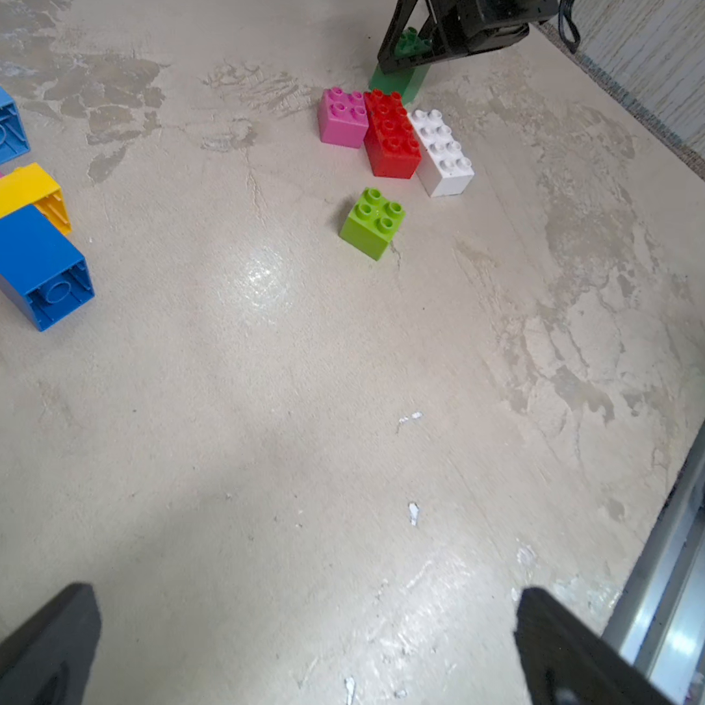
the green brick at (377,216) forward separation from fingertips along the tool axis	9 inches.
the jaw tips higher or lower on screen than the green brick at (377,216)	Lower.
